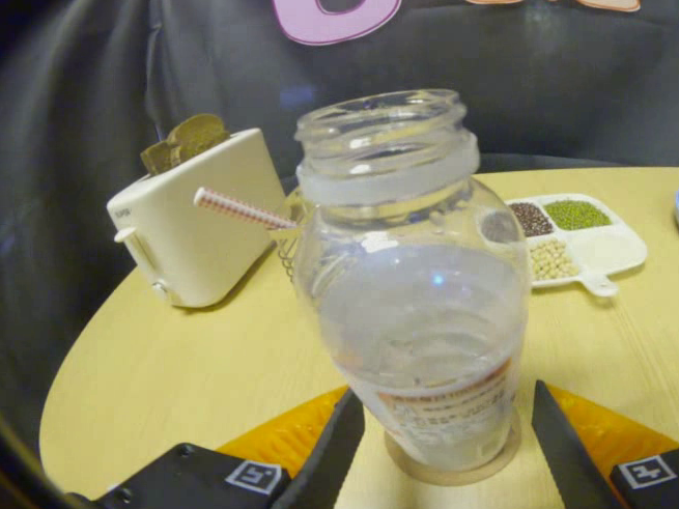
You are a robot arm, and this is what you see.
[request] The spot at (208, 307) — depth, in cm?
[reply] About 37.6 centimetres.
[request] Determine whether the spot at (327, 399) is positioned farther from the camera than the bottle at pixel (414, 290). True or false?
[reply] True.
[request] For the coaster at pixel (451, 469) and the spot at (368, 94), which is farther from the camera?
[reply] The spot at (368, 94) is further away.
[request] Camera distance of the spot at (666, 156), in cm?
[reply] 39.1 centimetres.
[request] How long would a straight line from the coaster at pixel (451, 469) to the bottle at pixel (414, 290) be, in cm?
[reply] It comes to 14.2 centimetres.
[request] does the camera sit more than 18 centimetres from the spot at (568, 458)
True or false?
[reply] False.
